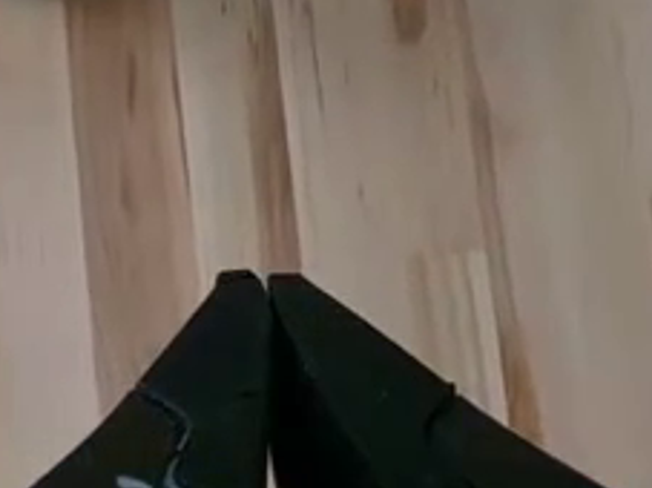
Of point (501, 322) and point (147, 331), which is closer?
point (147, 331)

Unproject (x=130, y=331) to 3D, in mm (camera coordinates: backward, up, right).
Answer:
(-349, -33, -74)

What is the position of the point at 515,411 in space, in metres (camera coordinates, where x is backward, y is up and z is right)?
(-0.420, -0.071, 0.079)

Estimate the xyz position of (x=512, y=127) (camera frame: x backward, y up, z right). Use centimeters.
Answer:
(-43.4, 5.3, 8.3)

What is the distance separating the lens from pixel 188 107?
0.366 meters

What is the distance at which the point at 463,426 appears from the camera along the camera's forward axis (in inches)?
2.84

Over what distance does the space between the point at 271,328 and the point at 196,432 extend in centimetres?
2.3

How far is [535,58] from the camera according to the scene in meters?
0.443

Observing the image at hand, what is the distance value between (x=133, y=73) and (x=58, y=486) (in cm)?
31.3

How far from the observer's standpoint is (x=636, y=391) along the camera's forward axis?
44.9 centimetres

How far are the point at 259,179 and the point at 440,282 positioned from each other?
0.092 meters

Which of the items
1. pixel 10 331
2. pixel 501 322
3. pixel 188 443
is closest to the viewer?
pixel 188 443

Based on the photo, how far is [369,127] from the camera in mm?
401

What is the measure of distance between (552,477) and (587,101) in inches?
16.13

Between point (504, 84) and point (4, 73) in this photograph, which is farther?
point (504, 84)

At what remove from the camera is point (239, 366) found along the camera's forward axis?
0.080 m

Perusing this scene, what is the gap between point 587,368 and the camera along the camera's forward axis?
1.438 feet

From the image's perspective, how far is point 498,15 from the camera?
1.429 feet

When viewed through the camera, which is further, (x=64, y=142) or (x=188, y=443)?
(x=64, y=142)

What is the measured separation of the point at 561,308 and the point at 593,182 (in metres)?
0.062

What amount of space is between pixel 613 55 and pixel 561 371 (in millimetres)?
153

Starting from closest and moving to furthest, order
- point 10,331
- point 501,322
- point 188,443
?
point 188,443 → point 10,331 → point 501,322

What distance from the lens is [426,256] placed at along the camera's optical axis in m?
0.408
